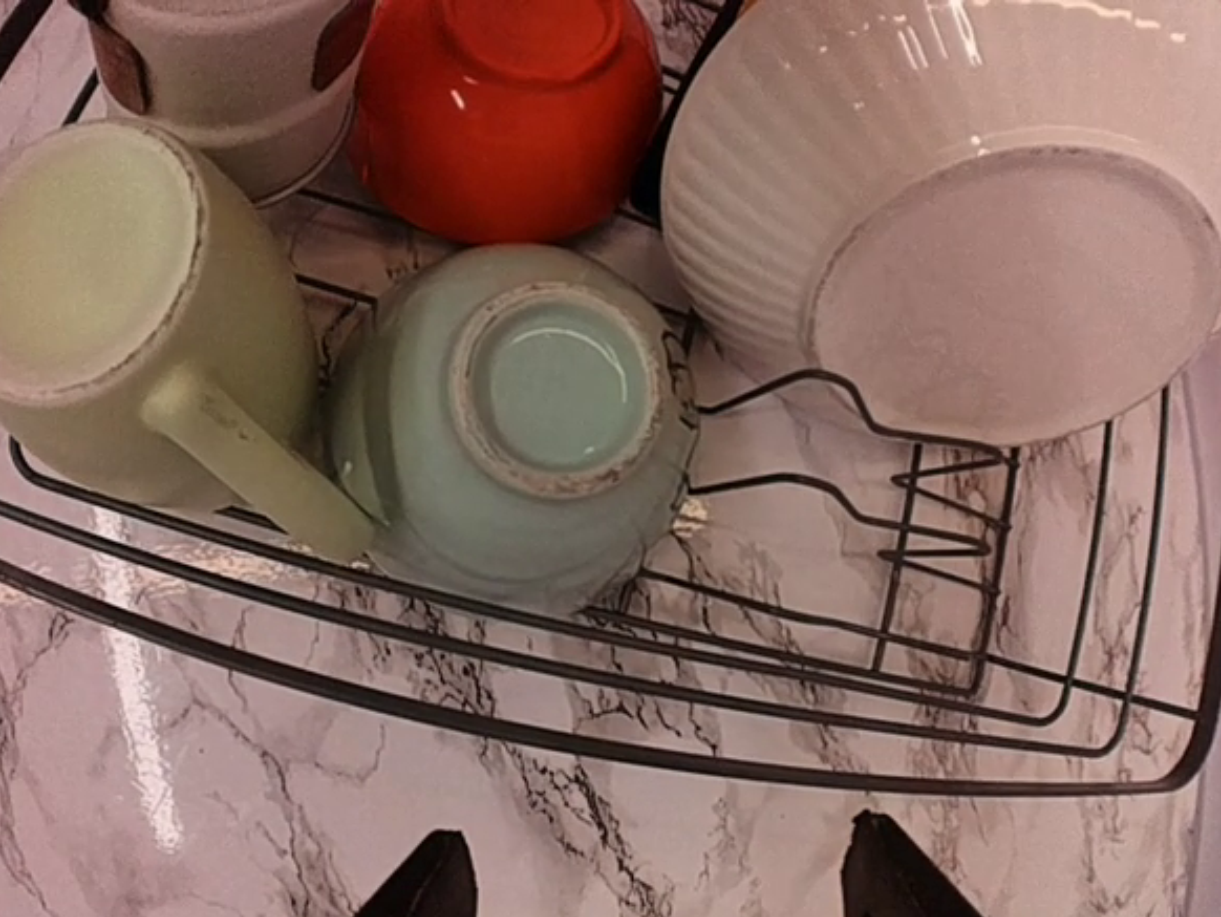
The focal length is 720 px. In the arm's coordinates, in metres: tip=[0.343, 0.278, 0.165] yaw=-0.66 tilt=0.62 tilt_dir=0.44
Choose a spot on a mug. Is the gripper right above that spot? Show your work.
Mug: pixel (515, 420)
Where the gripper would land: (513, 684)
Gap right in the image ~ -0.010 m
Gap up in the image ~ 0.076 m
Image right, in the arm's axes = (cos(yaw), sin(yaw)) = (cos(-0.66), sin(-0.66)) = (0.790, -0.613)
Image up, in the arm's axes = (-sin(yaw), cos(yaw)) = (0.613, 0.790)
Move = gap right * image right + gap up * image up = -0.010 * (0.790, -0.613) + 0.076 * (0.613, 0.790) = (0.039, 0.066) m
New position = tip + move = (0.343, 0.278) + (0.039, 0.066) = (0.382, 0.344) m
Length of the move = sqrt(0.039**2 + 0.066**2) = 0.077 m
Lined up (within 0.02 m)? 0.077 >= 0.02, so no
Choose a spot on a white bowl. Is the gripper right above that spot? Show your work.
White bowl: pixel (993, 210)
Where the gripper would land: (513, 684)
Gap right in the image ~ 0.086 m
Gap up in the image ~ 0.120 m
Image right, in the arm's axes = (cos(yaw), sin(yaw)) = (cos(-0.66), sin(-0.66)) = (0.790, -0.613)
Image up, in the arm's axes = (-sin(yaw), cos(yaw)) = (0.613, 0.790)
Move = gap right * image right + gap up * image up = 0.086 * (0.790, -0.613) + 0.120 * (0.613, 0.790) = (0.142, 0.042) m
New position = tip + move = (0.343, 0.278) + (0.142, 0.042) = (0.485, 0.320) m
Length of the move = sqrt(0.142**2 + 0.042**2) = 0.148 m
Lined up (within 0.02 m)? 0.148 >= 0.02, so no
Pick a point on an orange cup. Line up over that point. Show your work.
Orange cup: pixel (504, 124)
Where the gripper would land: (513, 684)
Gap right in the image ~ -0.016 m
Gap up in the image ~ 0.164 m
Image right, in the arm's axes = (cos(yaw), sin(yaw)) = (cos(-0.66), sin(-0.66)) = (0.790, -0.613)
Image up, in the arm's axes = (-sin(yaw), cos(yaw)) = (0.613, 0.790)
Move = gap right * image right + gap up * image up = -0.016 * (0.790, -0.613) + 0.164 * (0.613, 0.790) = (0.088, 0.139) m
New position = tip + move = (0.343, 0.278) + (0.088, 0.139) = (0.431, 0.417) m
Length of the move = sqrt(0.088**2 + 0.139**2) = 0.165 m
Lined up before the move (within 0.02 m)? 0.165 >= 0.02, so no
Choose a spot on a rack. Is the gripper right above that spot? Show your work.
Rack: pixel (817, 634)
Where the gripper would land: (513, 684)
Gap right in the image ~ 0.116 m
Gap up in the image ~ 0.013 m
Image right, in the arm's axes = (cos(yaw), sin(yaw)) = (cos(-0.66), sin(-0.66)) = (0.790, -0.613)
Image up, in the arm's axes = (-sin(yaw), cos(yaw)) = (0.613, 0.790)
Move = gap right * image right + gap up * image up = 0.116 * (0.790, -0.613) + 0.013 * (0.613, 0.790) = (0.100, -0.061) m
New position = tip + move = (0.343, 0.278) + (0.100, -0.061) = (0.443, 0.217) m
Length of the move = sqrt(0.100**2 + (-0.061)**2) = 0.117 m
Lined up (within 0.02 m)? 0.117 >= 0.02, so no
